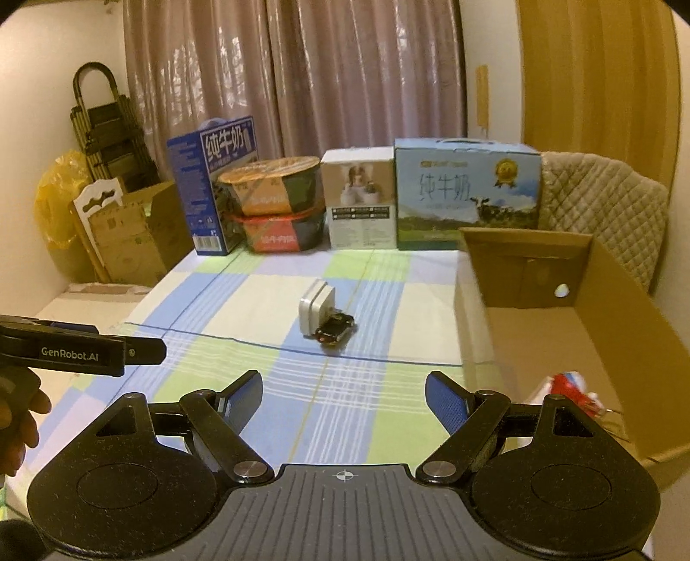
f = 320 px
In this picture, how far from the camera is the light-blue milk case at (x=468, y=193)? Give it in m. 0.530 meters
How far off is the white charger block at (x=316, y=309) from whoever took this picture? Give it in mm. 415 millimeters
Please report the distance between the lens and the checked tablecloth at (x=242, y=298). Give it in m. 0.546 meters
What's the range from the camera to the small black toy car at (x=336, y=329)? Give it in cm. 42.9 centimeters
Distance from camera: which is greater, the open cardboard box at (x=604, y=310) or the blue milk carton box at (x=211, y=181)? the blue milk carton box
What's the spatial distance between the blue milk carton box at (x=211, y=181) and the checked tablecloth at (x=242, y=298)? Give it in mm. 255 millimeters
